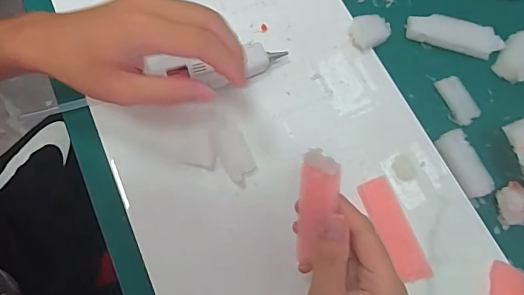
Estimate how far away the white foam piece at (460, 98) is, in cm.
42.9
